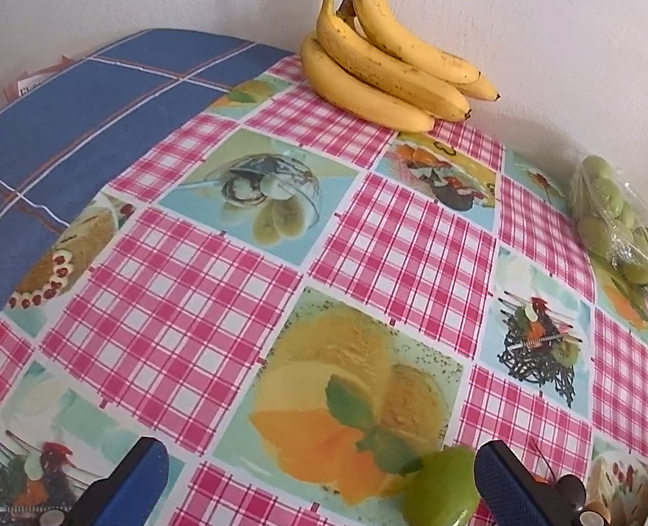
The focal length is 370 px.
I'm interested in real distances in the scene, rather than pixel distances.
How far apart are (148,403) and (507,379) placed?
0.223m

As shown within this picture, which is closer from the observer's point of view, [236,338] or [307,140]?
[236,338]

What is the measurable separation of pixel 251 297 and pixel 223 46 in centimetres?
40.9

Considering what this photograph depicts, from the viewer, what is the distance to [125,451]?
0.484ft

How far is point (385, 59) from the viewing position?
331 mm

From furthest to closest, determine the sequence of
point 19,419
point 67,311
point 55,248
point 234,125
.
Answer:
point 234,125, point 55,248, point 67,311, point 19,419

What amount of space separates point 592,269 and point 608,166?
0.426 feet

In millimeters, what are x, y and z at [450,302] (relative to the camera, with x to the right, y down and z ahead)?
(88, 25, 246)

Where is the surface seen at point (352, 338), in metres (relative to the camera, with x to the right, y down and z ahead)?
(0.017, 0.044, 0.213)

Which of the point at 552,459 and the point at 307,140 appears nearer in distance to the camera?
the point at 552,459

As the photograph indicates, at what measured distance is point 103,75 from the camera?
0.361m

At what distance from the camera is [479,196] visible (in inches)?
12.92

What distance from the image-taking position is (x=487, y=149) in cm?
40.1

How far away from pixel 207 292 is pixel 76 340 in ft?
0.281

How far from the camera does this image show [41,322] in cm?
17.6

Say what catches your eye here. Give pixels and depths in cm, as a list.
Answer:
- green fruit [442, 492]: 14.1 cm

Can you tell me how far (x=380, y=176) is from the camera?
1.007ft

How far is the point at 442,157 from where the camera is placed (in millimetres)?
359
